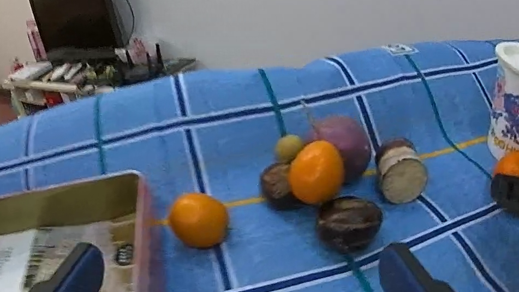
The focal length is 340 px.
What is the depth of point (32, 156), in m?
0.267
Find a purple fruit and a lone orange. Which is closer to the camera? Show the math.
Purple fruit: at (345, 138), depth ≈ 23.0 cm
Lone orange: at (198, 219), depth ≈ 20.8 cm
Depths: 20.8 < 23.0
Closer to the camera: lone orange
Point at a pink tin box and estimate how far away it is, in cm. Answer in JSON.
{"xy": [42, 215], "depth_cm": 23.3}
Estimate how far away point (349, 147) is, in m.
0.228
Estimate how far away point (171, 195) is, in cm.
26.1
